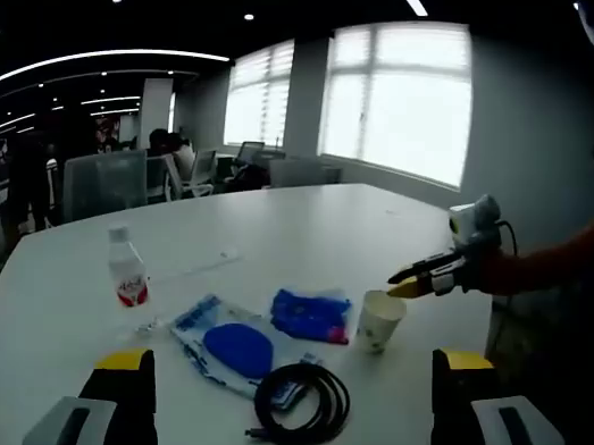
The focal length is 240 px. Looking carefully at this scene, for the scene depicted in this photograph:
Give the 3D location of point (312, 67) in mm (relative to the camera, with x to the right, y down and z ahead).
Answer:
(203, -2186, 2876)

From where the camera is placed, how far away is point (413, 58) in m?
1.90

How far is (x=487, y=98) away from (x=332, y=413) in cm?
246.7

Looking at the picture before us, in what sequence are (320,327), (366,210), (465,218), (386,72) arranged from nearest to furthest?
(465,218)
(320,327)
(366,210)
(386,72)

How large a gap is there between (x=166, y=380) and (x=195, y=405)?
0.186ft

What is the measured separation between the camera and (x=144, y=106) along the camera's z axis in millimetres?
4555

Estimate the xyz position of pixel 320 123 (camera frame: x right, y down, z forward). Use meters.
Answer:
(0.304, -1.315, 2.983)

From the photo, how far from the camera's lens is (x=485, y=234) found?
9.77 inches

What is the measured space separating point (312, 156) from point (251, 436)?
10.549ft

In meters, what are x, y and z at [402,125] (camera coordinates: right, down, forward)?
(1.110, -1.055, 2.248)

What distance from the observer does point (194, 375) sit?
250mm

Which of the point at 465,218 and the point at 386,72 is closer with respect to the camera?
the point at 465,218

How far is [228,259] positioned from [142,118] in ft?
19.86

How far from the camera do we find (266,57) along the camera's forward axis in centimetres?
358.5

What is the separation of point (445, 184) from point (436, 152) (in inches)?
12.98

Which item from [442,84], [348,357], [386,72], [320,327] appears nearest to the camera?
[348,357]

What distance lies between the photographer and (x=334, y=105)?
284.6 cm

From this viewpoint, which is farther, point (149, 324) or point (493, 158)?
point (493, 158)

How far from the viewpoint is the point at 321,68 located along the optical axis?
2.77 m

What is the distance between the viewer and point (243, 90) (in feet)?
13.67

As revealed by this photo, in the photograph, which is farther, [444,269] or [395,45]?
[395,45]

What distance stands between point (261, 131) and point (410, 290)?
4.10 m

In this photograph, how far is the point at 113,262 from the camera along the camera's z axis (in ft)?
0.82
